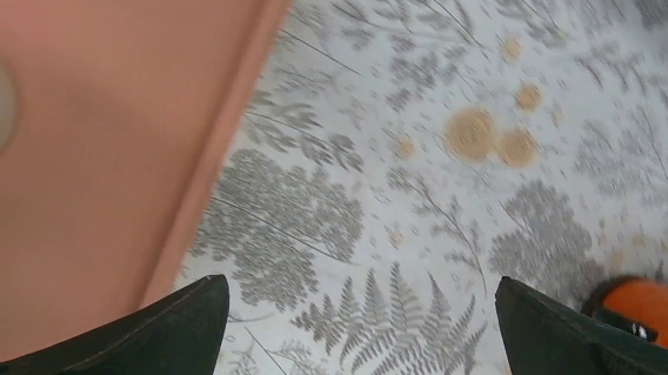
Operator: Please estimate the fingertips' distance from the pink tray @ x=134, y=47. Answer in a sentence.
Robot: From the end effector fingertips to the pink tray it is 216 mm.
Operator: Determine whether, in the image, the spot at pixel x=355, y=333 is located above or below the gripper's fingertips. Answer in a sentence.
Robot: The spot at pixel x=355, y=333 appears below the gripper's fingertips in the image.
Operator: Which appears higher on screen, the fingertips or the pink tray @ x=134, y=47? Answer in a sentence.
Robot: In the 2D image, the pink tray @ x=134, y=47 appears higher than the fingertips.
